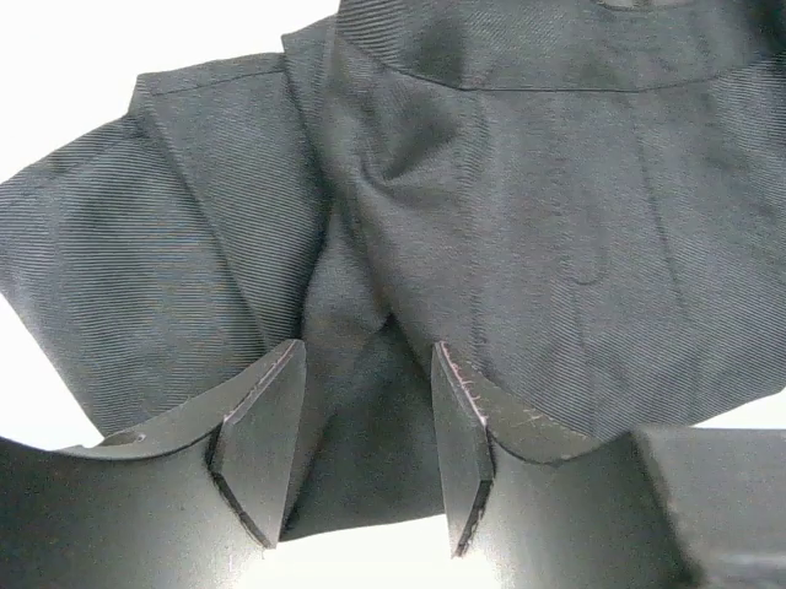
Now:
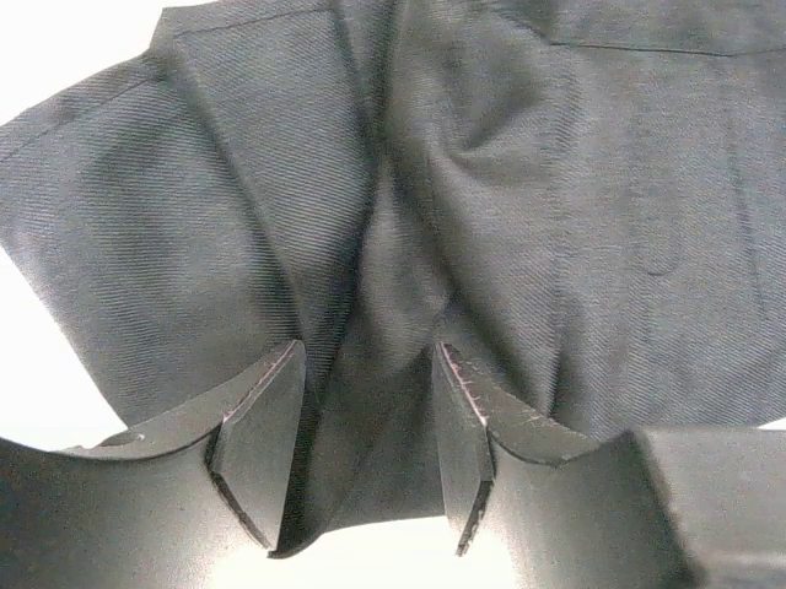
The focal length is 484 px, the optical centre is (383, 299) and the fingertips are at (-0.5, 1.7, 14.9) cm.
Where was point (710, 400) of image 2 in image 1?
[645, 398]
